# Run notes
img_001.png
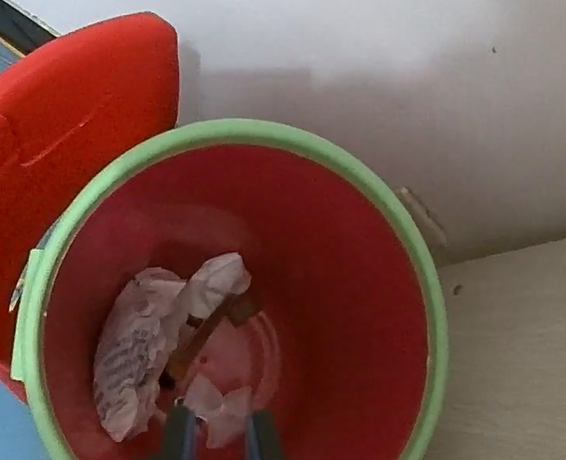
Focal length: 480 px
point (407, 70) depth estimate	0.37 m.
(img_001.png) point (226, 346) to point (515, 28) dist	0.39 m.
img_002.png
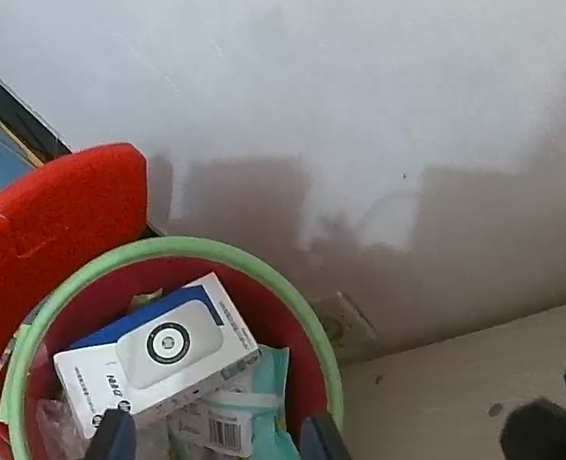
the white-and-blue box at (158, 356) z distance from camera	0.34 m.
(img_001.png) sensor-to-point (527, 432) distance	0.25 m.
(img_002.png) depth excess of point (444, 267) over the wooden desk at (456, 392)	0.07 m.
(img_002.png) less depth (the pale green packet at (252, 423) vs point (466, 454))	Point (466, 454).
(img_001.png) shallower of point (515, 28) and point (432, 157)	Point (515, 28).
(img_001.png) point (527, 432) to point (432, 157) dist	0.26 m.
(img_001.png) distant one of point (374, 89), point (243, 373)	Point (243, 373).
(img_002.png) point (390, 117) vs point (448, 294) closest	Point (390, 117).
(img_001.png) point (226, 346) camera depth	0.48 m.
